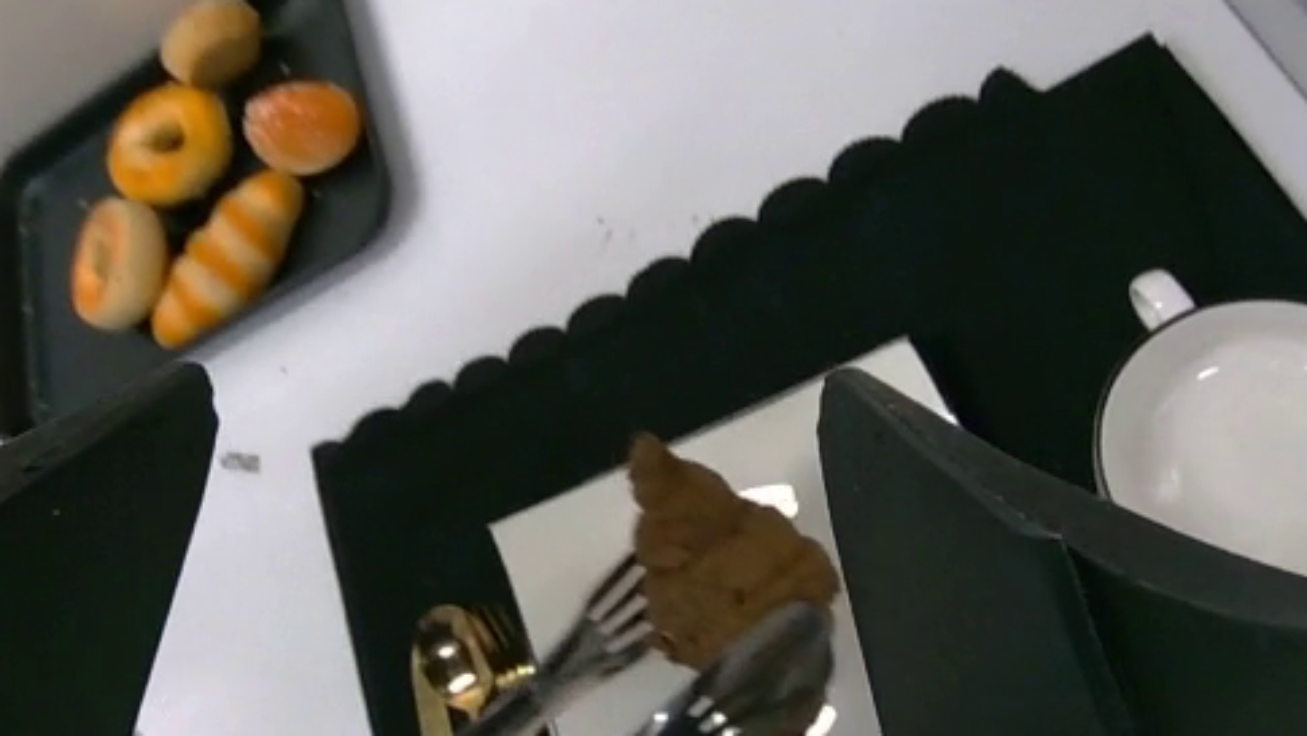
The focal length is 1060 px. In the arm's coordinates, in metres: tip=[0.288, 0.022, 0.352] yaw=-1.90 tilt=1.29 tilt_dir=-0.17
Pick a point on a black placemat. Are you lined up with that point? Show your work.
Black placemat: pixel (987, 238)
Going straight down, the gripper lands at: (950, 573)
Gap right in the picture ~ 0.033 m
Gap up in the picture ~ 0.137 m
Picture right, in the arm's axes = (cos(yaw), sin(yaw)) = (cos(-1.90), sin(-1.90)) = (-0.323, -0.946)
Picture up, in the arm's axes = (-sin(yaw), cos(yaw)) = (0.946, -0.323)
Move = gap right * picture right + gap up * picture up = 0.033 * (-0.323, -0.946) + 0.137 * (0.946, -0.323) = (0.119, -0.075) m
Target = tip + move = (0.288, 0.022) + (0.119, -0.075) = (0.407, -0.053) m
Distance to move = sqrt(0.119**2 + (-0.075)**2) = 0.141 m
Lined up (within 0.02 m)? 0.141 >= 0.02, so no
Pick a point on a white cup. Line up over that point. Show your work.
White cup: pixel (1243, 424)
Going straight down, the gripper lands at: (950, 573)
Gap right in the picture ~ 0.110 m
Gap up in the picture ~ 0.046 m
Picture right, in the arm's axes = (cos(yaw), sin(yaw)) = (cos(-1.90), sin(-1.90)) = (-0.323, -0.946)
Picture up, in the arm's axes = (-sin(yaw), cos(yaw)) = (0.946, -0.323)
Move = gap right * picture right + gap up * picture up = 0.110 * (-0.323, -0.946) + 0.046 * (0.946, -0.323) = (0.008, -0.119) m
Target = tip + move = (0.288, 0.022) + (0.008, -0.119) = (0.296, -0.097) m
Distance to move = sqrt(0.008**2 + (-0.119)**2) = 0.119 m
Lined up already (within 0.02 m)? 0.119 >= 0.02, so no
